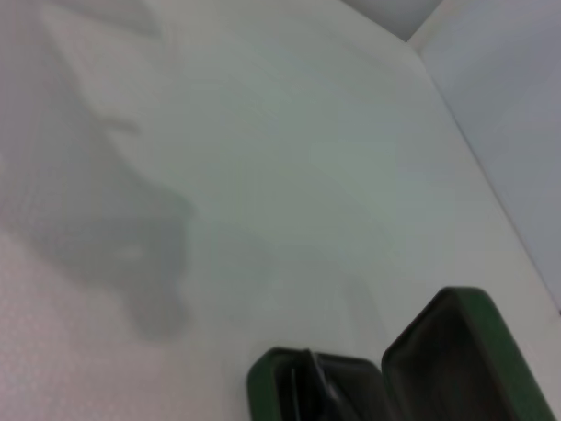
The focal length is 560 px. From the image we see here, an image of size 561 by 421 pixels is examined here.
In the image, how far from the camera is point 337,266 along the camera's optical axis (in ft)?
1.003

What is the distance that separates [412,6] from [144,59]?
436 millimetres

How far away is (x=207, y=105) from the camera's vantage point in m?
0.328

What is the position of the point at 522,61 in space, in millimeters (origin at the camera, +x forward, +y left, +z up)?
(532, -230, 142)

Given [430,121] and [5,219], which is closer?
[5,219]

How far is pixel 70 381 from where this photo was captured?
0.612ft

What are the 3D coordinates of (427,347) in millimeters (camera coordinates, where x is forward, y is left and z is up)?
(227, -59, -55)

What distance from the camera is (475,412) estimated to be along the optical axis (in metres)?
0.199

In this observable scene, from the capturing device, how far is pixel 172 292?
0.232 m

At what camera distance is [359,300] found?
299 mm

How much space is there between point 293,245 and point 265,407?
101 mm

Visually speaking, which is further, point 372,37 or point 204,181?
point 372,37

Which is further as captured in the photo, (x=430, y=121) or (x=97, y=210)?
(x=430, y=121)

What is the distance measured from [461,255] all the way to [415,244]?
50mm

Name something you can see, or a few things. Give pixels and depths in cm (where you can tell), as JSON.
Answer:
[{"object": "white counter", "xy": [260, 153], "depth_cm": 33.0}, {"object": "black glasses", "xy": [307, 391]}]

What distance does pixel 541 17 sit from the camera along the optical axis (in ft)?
1.733

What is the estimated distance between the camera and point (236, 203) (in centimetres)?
28.9

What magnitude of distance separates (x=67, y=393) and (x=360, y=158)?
26.9 cm
